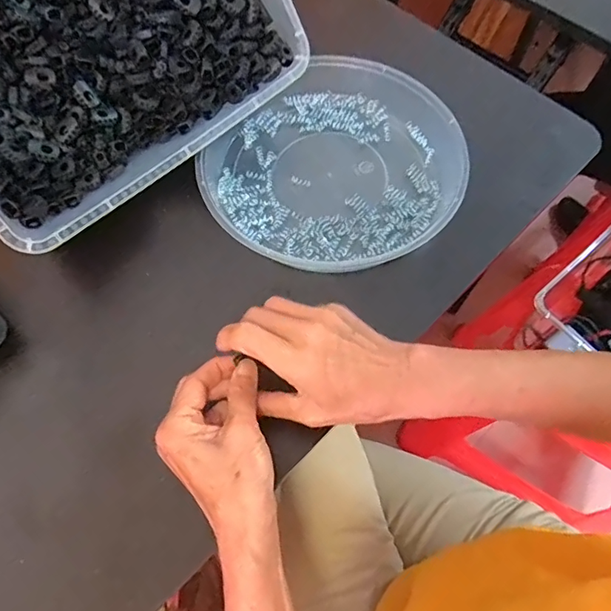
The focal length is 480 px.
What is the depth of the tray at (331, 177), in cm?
44.5
